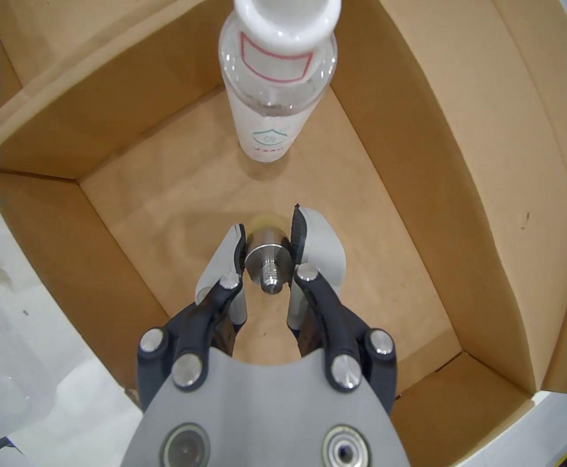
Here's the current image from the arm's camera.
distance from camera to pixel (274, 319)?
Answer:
18 centimeters
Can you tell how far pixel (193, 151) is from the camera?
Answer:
16 centimeters
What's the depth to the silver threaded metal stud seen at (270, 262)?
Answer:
10 centimeters
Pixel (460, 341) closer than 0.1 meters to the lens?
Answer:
nope
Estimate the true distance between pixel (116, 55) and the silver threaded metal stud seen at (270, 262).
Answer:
12 centimeters
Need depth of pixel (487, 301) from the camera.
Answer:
14 centimeters
